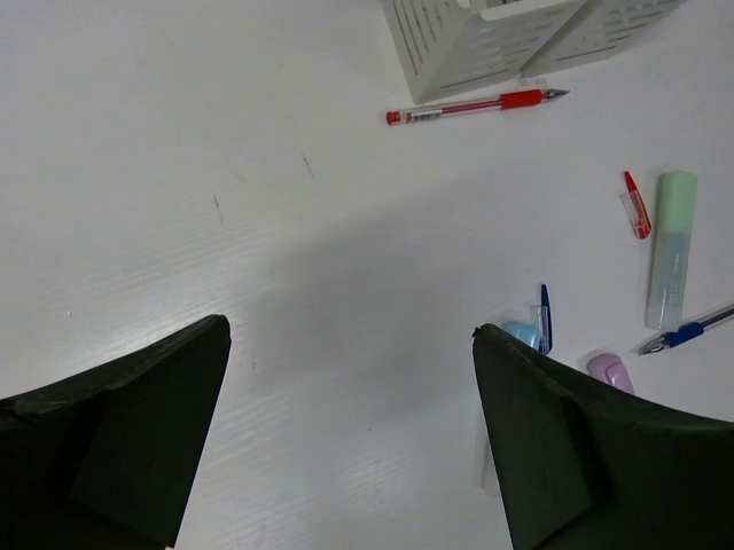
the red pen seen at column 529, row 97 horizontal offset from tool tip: Right by 11.9 cm
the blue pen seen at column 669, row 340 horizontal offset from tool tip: Right by 22.9 cm
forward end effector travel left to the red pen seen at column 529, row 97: 21.9 cm
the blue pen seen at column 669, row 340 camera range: 33.0 cm
